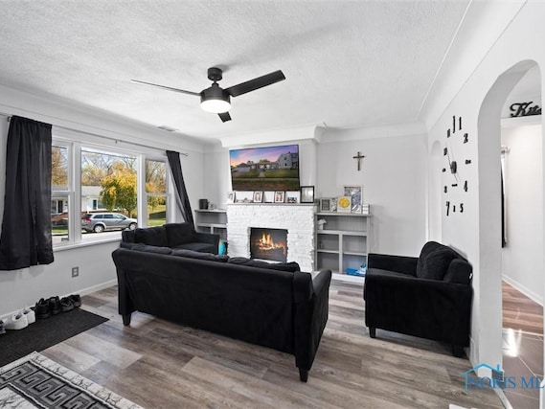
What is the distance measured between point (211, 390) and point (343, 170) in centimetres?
406

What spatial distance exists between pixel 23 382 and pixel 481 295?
11.7ft

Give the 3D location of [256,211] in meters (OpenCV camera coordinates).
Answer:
(-0.34, 0.13, 5.06)

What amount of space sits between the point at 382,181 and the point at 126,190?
180 inches

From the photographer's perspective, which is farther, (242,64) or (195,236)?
(195,236)

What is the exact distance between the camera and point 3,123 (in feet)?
8.87

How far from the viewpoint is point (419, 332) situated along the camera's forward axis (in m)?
2.36

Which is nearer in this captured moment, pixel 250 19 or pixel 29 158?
pixel 250 19

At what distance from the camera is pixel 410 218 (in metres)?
4.46

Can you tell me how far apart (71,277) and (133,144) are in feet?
7.60

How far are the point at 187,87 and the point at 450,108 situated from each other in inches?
115

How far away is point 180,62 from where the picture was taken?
2.30m

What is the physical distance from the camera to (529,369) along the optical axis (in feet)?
7.00

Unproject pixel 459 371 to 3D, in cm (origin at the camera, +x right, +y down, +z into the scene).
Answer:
(148, 133, 210)

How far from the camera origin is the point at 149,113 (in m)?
3.68

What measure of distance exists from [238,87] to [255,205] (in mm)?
3019

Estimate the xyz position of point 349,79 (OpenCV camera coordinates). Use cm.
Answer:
(82, -135, 277)

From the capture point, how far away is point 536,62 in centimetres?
138

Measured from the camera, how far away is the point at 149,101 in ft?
10.5

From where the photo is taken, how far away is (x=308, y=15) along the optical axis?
1784 mm

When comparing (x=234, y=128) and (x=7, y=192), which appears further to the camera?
(x=234, y=128)

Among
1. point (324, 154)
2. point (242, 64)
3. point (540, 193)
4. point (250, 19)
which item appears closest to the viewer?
point (250, 19)

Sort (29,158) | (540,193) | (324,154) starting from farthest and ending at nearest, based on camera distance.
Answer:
(324,154)
(540,193)
(29,158)
